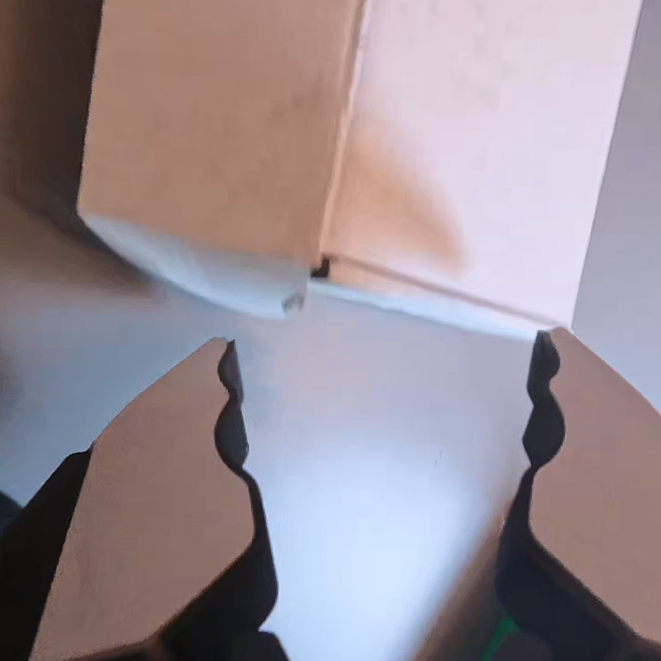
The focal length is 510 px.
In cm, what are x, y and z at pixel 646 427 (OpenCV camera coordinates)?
(5.9, 1.8, 8.6)

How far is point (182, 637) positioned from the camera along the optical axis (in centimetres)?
6.3

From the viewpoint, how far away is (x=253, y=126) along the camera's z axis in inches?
4.54

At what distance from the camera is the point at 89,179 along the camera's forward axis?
119 mm

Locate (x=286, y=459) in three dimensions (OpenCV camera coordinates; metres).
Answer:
(-0.014, 0.047, 0.180)

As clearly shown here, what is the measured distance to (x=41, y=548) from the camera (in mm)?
74

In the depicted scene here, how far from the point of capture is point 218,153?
11.6 cm

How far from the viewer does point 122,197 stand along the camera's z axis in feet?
0.388

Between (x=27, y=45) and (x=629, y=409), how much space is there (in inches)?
6.05

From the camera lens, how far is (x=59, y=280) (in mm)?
139

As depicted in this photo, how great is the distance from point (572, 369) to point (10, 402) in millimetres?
135

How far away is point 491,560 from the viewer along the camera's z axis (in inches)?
9.95

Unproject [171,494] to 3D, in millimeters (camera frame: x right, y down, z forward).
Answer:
(-24, 26, 82)

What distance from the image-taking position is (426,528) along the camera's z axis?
0.223 metres
